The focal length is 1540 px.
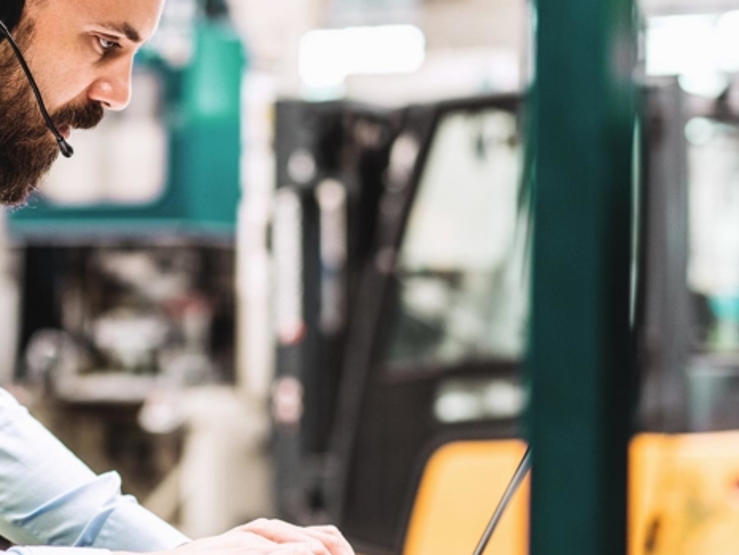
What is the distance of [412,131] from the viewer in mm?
5808

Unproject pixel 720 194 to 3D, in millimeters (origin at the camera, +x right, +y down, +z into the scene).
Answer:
(1622, -386, 7275)

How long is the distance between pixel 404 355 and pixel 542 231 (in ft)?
14.8

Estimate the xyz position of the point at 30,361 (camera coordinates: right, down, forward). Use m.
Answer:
(-1.76, 0.44, 7.90)

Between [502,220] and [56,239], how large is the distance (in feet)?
10.4

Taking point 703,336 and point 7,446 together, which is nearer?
point 7,446

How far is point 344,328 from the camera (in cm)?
635

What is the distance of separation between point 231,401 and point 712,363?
2306 millimetres

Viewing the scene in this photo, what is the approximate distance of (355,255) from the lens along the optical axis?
6086mm

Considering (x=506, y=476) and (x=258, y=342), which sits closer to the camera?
(x=506, y=476)

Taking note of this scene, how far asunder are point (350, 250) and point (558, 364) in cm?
518

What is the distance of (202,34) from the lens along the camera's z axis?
7945 millimetres

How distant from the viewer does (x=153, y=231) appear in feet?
25.8

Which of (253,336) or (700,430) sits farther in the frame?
(253,336)

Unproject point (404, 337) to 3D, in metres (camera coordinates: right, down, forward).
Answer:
(0.12, 0.21, 5.44)

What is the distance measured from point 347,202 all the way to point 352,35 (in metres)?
7.13

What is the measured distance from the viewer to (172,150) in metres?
7.82

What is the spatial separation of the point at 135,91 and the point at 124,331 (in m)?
1.26

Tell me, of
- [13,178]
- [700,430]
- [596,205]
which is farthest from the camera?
[700,430]

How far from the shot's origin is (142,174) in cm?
789

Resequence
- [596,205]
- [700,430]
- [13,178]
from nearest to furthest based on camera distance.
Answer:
1. [596,205]
2. [13,178]
3. [700,430]

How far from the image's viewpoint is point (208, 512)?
7303mm

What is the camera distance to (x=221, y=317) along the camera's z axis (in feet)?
26.6
